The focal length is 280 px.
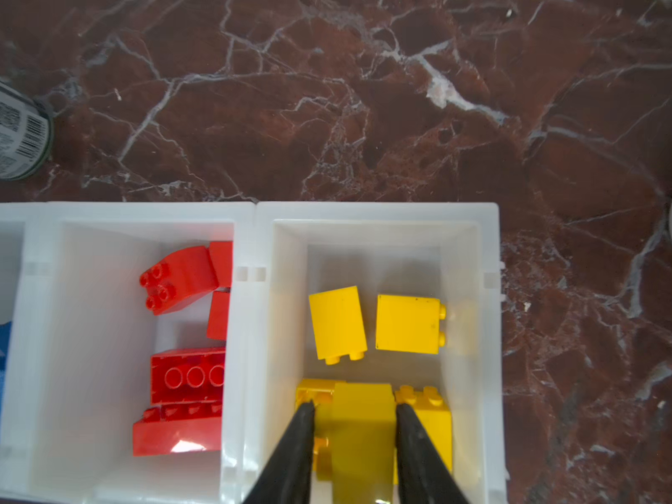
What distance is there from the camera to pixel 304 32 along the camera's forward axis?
0.244 meters

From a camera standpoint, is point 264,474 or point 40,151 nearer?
point 264,474

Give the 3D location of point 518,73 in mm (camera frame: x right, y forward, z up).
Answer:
(142, 214, 130)

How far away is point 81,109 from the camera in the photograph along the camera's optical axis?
26.8cm

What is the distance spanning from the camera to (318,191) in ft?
0.749

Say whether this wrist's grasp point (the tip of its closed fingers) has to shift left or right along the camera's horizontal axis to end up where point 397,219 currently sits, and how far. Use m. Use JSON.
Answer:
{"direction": "right", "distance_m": 0.026}

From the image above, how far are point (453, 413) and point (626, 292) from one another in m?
0.151

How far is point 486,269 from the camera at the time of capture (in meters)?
0.129

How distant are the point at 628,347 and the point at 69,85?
497 millimetres

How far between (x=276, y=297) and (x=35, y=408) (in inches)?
5.27

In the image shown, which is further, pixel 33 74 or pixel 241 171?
pixel 33 74

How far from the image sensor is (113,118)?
263mm

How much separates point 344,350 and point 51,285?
0.164 metres

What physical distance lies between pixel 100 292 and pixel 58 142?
0.173 metres

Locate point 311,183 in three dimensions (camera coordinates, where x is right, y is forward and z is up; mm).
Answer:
(-19, 230, 51)

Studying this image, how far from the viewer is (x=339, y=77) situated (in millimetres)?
235

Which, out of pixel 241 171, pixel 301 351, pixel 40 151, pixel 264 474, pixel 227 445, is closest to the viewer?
pixel 264 474

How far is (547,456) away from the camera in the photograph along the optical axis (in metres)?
0.186

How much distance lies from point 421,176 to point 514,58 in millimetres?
115

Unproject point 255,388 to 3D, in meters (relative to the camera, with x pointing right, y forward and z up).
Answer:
(-0.039, 0.139, -0.061)

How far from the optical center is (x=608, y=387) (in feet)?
0.605

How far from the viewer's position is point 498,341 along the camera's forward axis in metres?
0.125

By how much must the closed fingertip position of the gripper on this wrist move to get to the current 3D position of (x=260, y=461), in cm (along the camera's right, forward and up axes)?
(-4.0, 4.2, -4.2)

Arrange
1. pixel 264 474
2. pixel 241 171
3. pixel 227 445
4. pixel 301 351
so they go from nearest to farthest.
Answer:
pixel 264 474 < pixel 227 445 < pixel 301 351 < pixel 241 171

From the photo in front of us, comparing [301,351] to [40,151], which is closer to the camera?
[301,351]

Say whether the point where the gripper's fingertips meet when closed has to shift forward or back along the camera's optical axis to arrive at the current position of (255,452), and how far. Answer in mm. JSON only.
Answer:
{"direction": "forward", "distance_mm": 42}

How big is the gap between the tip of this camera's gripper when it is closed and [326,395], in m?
0.099
